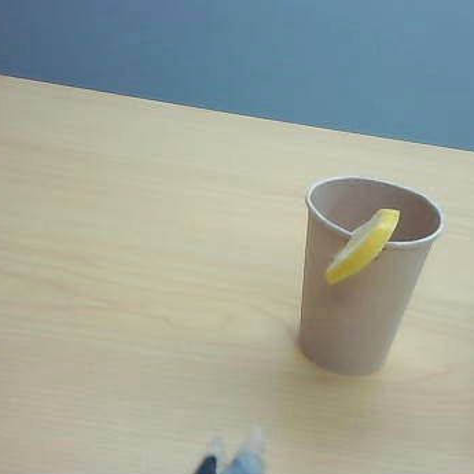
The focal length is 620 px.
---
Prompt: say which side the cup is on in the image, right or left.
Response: right

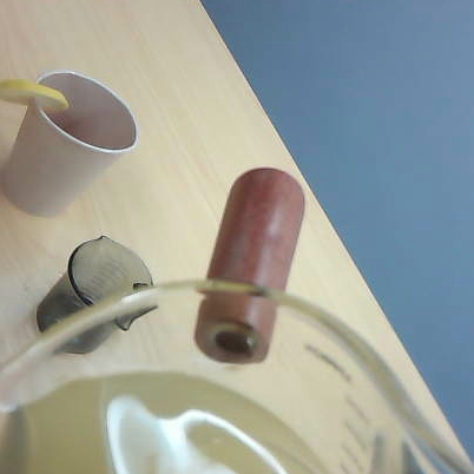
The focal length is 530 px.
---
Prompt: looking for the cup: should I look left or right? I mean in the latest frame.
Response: left

